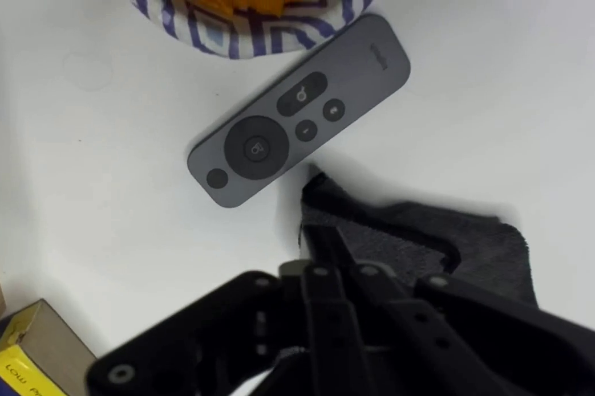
Q: Can I get the width of the small grey remote? (in centimetres) Number only.
A: 4.6
Q: Work out how long the small grey remote is. (in centimetres) Number only.
A: 14.1
Q: What's the z-distance of the small grey remote from the camera? (in centimetres) Number only.
A: 24.1
